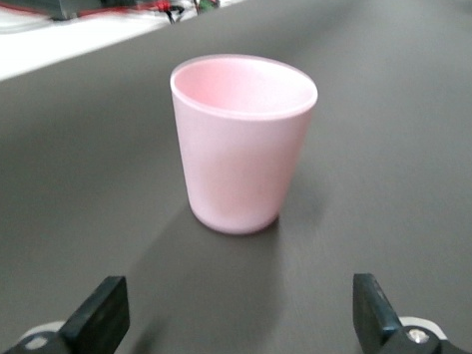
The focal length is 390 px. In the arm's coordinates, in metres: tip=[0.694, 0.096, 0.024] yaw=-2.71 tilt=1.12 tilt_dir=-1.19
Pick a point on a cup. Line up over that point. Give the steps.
Cup: at (242, 142)
Spot straight below the gripper: (240, 327)
Gap right in the picture ~ -0.004 m
Gap up in the picture ~ 0.045 m
Picture right, in the arm's axes = (cos(yaw), sin(yaw)) = (cos(-2.71), sin(-2.71)) = (-0.908, -0.418)
Picture up, in the arm's axes = (-sin(yaw), cos(yaw)) = (0.418, -0.908)
Move = gap right * picture right + gap up * picture up = -0.004 * (-0.908, -0.418) + 0.045 * (0.418, -0.908) = (0.022, -0.039) m
Goal = tip + move = (0.694, 0.096) + (0.022, -0.039) = (0.716, 0.057) m
Distance to move = sqrt(0.022**2 + (-0.039)**2) = 0.045 m
Lined up before moving (within 0.02 m)? 0.045 >= 0.02, so no
